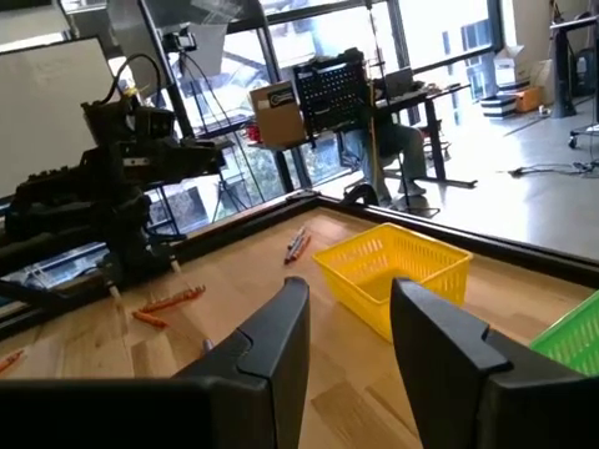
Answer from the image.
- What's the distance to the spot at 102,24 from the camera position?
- I'd say 303.2 centimetres.
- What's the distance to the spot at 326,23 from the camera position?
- I'd say 374.5 centimetres.
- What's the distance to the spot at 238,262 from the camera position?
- I'd say 68.5 centimetres.
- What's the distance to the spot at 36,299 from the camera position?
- I'd say 66.3 centimetres.
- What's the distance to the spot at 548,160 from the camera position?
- I'd say 315.9 centimetres.
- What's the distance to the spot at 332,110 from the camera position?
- I'd say 245.0 centimetres.
